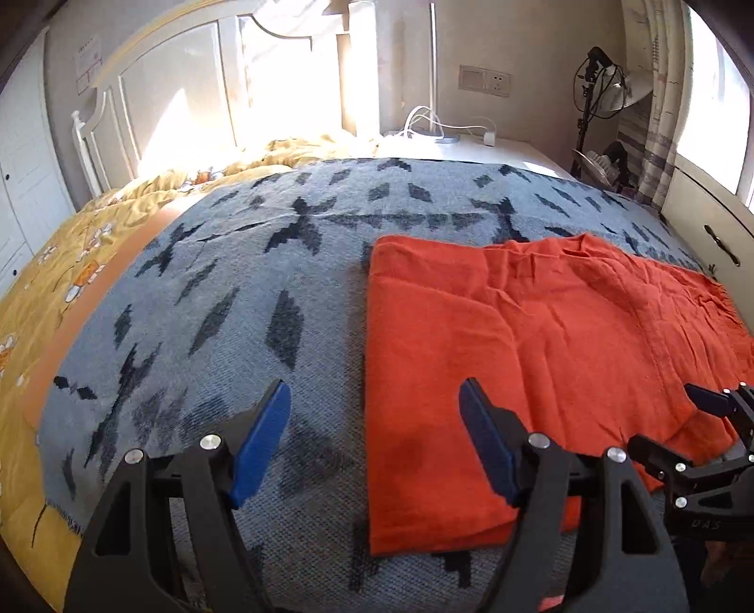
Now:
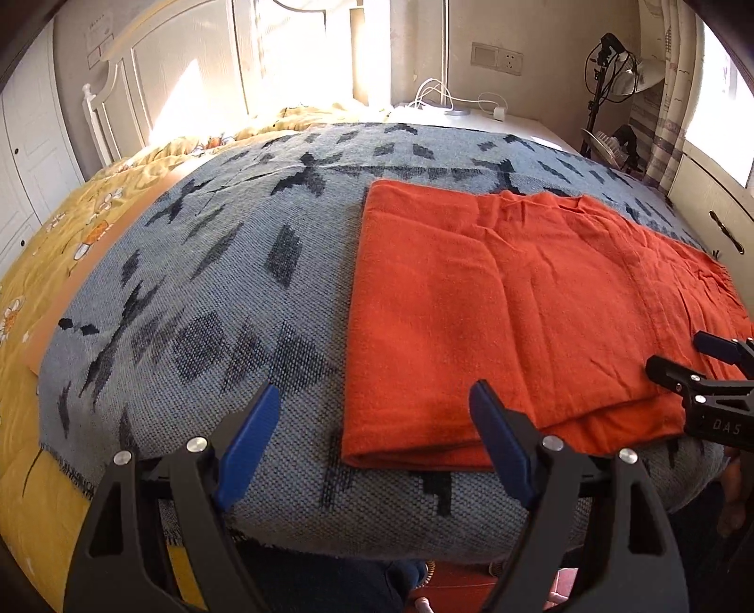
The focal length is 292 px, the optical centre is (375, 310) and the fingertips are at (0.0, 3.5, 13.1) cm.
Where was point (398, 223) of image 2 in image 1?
[406, 291]
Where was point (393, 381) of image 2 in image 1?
[413, 470]
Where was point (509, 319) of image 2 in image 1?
[525, 394]
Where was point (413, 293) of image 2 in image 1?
[428, 375]
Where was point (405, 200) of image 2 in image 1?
[411, 260]
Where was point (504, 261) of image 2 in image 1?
[516, 328]
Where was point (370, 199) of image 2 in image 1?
[375, 261]
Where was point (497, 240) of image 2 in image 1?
[509, 304]
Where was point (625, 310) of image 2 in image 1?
[633, 361]
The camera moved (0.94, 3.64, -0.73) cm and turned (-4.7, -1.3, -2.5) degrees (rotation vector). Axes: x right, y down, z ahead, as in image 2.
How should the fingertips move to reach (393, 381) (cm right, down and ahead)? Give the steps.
Same point in image 1: (413, 470)
Lens distortion: too large to triangulate
Depth ≈ 13.6 cm
Right of the camera = (x - centre x) · depth / focal length = (393 - 375) · 13.6 / 292 = 0.8 cm
Down from the camera = (y - centre y) · depth / focal length = (381 - 310) · 13.6 / 292 = 3.3 cm
Offset = (right, down, depth) - fingertips = (0.8, 3.3, 13.6) - (0.0, 3.5, 13.1) = (0.8, -0.2, 0.5) cm
If I closed now, would that point be between the fingertips? maybe
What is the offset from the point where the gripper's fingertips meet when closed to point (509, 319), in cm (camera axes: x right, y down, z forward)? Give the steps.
Same point in image 1: (525, 394)
Lens distortion: too large to triangulate
Depth ≈ 16.0 cm
Right of the camera ≈ 8.0 cm
Down from the camera ≈ 0.5 cm
Offset = (right, down, depth) - fingertips = (8.0, 0.5, 16.0) - (0.0, 3.5, 13.1) = (8.0, -3.0, 2.9) cm
If I closed now, would that point be between the fingertips? no
